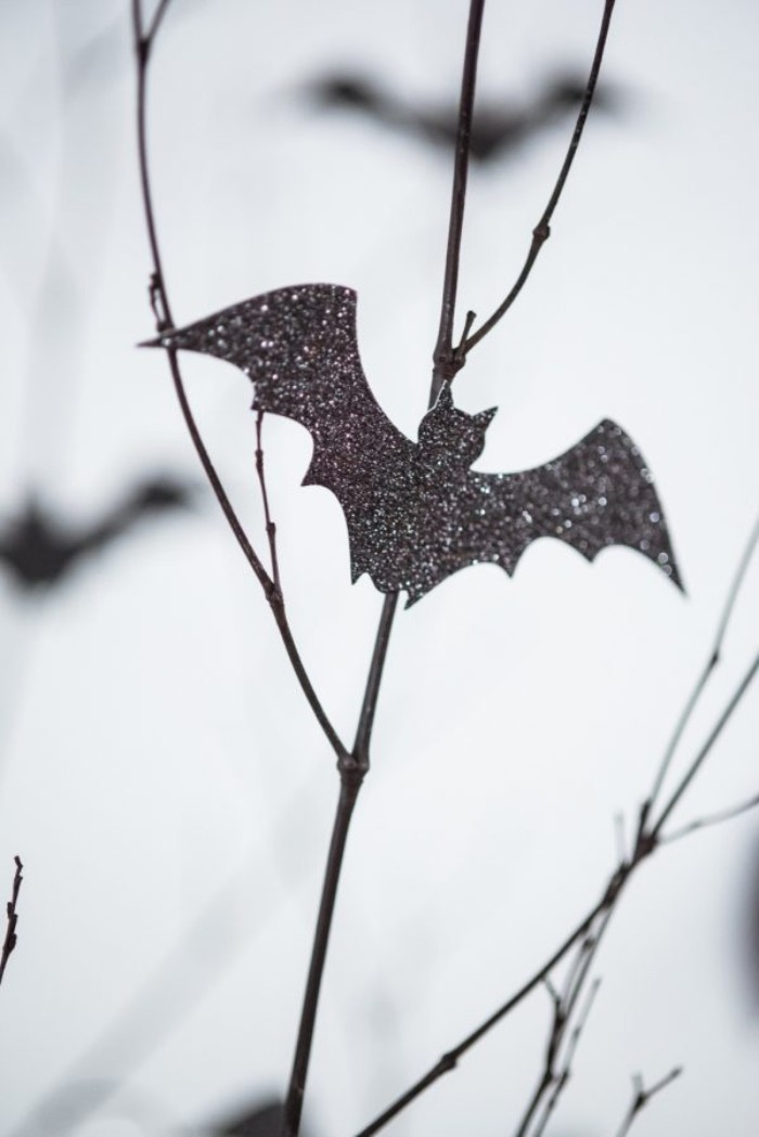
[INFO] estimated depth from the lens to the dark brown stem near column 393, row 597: 245 mm.
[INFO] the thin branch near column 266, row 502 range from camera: 225 mm.
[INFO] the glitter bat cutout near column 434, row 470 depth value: 240 mm.
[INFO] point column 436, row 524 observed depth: 241 mm.
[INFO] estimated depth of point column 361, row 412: 238 mm.
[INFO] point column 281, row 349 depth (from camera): 229 mm.
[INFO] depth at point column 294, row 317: 228 mm.
